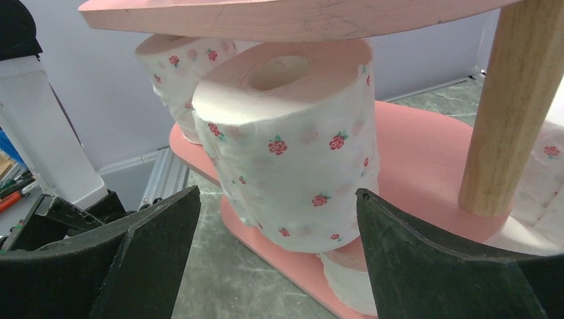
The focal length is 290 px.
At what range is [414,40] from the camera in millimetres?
628

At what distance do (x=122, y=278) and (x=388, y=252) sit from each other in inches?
3.37

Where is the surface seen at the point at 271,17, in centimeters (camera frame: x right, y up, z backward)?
(-0.6, 5.1, -10.4)

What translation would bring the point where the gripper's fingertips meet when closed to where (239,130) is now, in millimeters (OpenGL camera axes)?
(-17, 32, 10)

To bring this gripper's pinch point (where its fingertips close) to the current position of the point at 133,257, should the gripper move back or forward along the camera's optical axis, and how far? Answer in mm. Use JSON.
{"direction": "back", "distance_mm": 61}

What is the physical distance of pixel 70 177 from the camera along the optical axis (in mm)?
369

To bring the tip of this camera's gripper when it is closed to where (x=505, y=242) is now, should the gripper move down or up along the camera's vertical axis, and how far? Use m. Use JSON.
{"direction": "down", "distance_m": 0.063}

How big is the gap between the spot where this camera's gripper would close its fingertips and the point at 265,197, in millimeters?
24

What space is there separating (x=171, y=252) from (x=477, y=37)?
0.776 m

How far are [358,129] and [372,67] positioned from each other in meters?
0.034

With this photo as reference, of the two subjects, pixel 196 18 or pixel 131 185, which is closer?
pixel 196 18

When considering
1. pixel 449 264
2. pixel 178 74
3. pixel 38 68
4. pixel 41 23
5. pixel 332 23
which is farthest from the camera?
pixel 41 23

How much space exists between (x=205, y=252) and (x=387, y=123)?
0.351m

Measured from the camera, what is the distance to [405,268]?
8.8cm

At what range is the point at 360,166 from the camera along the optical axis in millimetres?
170

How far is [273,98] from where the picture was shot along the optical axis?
0.148 metres

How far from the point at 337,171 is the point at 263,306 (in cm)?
30.1

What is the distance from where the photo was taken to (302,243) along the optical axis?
192 millimetres

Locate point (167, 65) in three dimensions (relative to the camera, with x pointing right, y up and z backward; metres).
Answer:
(-0.115, 0.090, -0.278)

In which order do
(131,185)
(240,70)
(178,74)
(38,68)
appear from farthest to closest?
1. (131,185)
2. (38,68)
3. (178,74)
4. (240,70)

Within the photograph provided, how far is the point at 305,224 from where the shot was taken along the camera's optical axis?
18.0 cm

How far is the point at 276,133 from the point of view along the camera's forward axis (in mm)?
137

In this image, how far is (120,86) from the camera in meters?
0.619

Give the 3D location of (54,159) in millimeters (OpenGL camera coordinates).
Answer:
(-287, -2, -351)

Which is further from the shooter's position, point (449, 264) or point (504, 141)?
point (504, 141)

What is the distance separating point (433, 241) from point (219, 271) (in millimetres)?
416

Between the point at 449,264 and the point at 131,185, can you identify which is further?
the point at 131,185
